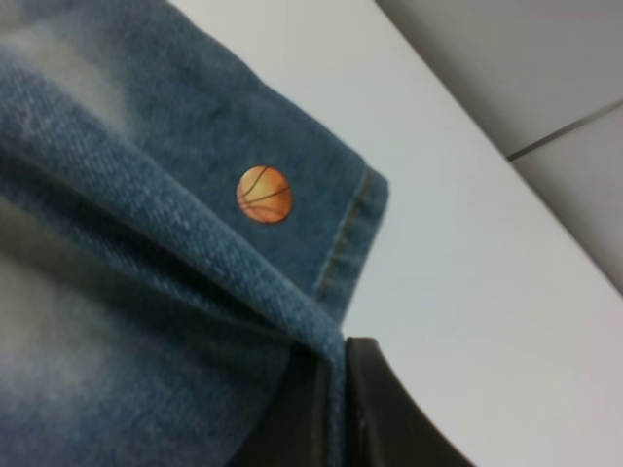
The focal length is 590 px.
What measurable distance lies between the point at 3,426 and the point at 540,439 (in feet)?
0.838

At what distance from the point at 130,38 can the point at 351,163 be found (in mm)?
116

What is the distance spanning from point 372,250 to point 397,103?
0.091 m

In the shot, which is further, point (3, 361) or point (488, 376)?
point (488, 376)

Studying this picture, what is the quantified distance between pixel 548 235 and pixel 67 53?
27.8cm

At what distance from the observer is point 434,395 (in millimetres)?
294

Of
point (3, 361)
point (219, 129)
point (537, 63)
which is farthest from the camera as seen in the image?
point (537, 63)

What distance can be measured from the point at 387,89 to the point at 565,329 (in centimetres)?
17.1

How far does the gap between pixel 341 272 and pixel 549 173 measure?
15.5cm

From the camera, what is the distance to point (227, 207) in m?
0.260

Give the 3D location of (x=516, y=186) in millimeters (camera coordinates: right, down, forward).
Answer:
(120, -28, 356)

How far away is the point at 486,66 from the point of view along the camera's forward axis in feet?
1.083

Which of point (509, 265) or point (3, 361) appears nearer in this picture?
point (3, 361)

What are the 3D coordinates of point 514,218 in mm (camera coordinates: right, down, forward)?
(117, -9, 351)

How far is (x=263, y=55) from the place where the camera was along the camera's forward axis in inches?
11.95

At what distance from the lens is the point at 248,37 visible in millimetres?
302

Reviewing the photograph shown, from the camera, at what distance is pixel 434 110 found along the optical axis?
0.347m

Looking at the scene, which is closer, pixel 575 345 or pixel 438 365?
pixel 438 365

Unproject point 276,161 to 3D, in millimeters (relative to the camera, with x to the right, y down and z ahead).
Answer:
(-18, -34, 278)

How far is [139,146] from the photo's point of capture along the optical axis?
25.2 centimetres

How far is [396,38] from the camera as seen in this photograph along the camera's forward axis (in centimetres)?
34.8

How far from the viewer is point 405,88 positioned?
341 mm

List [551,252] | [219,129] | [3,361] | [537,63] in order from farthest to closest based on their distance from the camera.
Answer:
1. [551,252]
2. [537,63]
3. [219,129]
4. [3,361]
